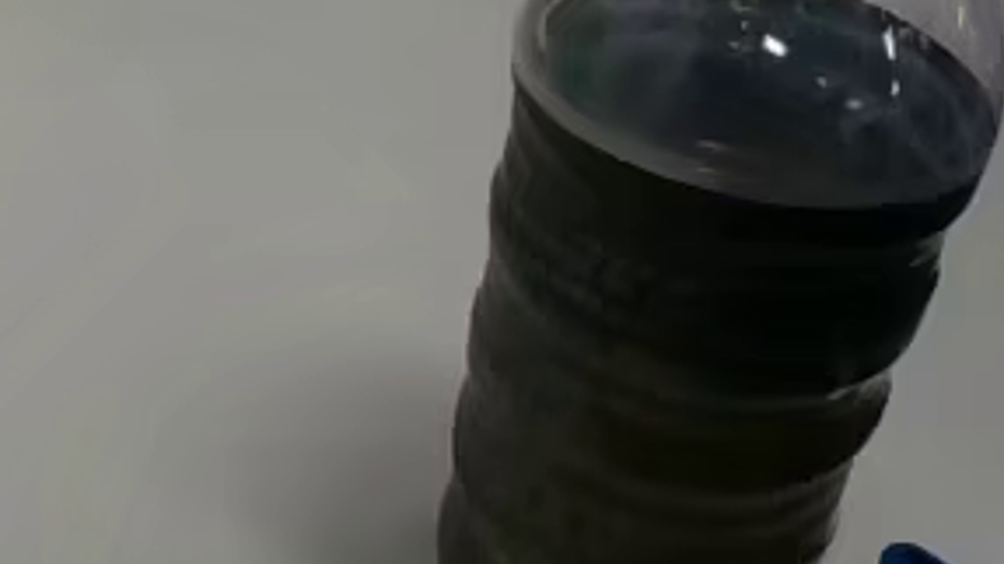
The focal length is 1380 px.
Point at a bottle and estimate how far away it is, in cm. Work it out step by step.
Position in the image: (746, 113)
Edges: (513, 123), (965, 195)
Size in pixels = √((965 - 513)² + (195 - 123)²) = 458 px
Physical size ≈ 6.1 cm
Distance = focal length × physical size / size in pixels = 1380 × 6.1 / 458 = 18.4 cm
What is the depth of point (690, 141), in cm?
17.4
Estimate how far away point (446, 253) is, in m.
0.35
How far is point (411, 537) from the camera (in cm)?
27.7
